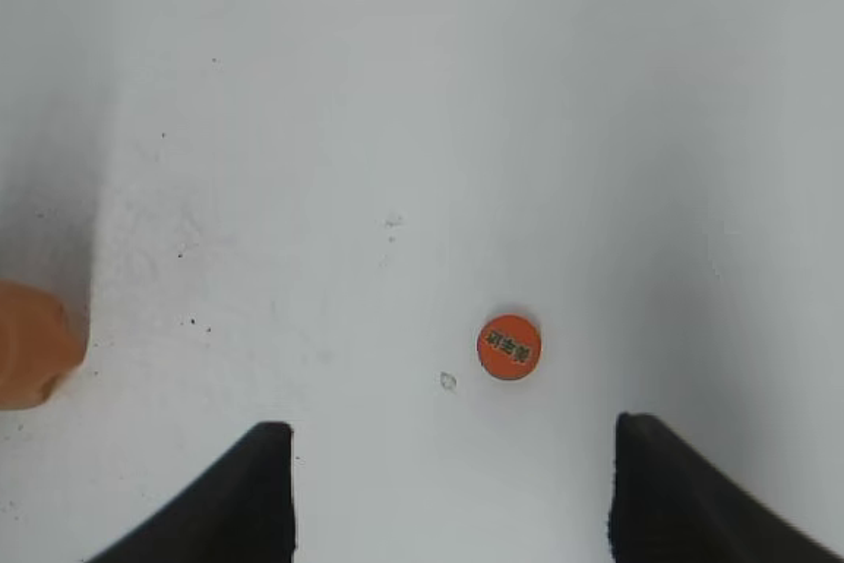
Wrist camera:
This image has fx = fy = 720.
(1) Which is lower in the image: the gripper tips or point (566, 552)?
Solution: point (566, 552)
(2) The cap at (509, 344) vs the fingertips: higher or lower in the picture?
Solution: higher
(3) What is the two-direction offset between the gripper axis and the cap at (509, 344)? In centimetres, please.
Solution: 2.8 to the right; 6.5 down
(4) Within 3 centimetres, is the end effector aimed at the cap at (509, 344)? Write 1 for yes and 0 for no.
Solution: 0
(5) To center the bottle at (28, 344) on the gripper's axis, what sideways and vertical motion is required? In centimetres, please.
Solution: 18.7 to the left; 6.9 down
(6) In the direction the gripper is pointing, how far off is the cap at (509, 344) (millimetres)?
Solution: 182
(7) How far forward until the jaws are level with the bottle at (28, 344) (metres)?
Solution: 0.196
